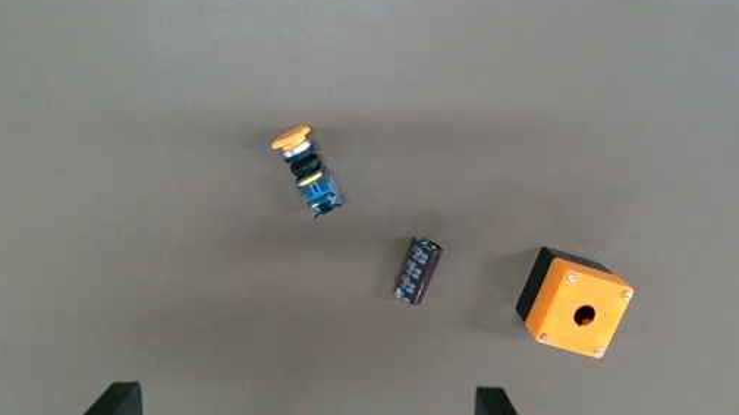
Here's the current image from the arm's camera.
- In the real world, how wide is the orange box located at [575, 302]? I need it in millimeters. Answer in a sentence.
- Measured across, the orange box located at [575, 302] comes to 92 mm.
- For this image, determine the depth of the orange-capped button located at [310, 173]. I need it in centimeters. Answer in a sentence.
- The range from the camera to the orange-capped button located at [310, 173] is 51.6 cm.
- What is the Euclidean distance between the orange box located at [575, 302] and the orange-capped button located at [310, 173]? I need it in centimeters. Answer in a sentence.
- distance from the orange box located at [575, 302] to the orange-capped button located at [310, 173] is roughly 27.4 cm
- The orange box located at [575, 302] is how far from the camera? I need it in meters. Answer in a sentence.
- The orange box located at [575, 302] has a depth from the camera of 0.528 m.
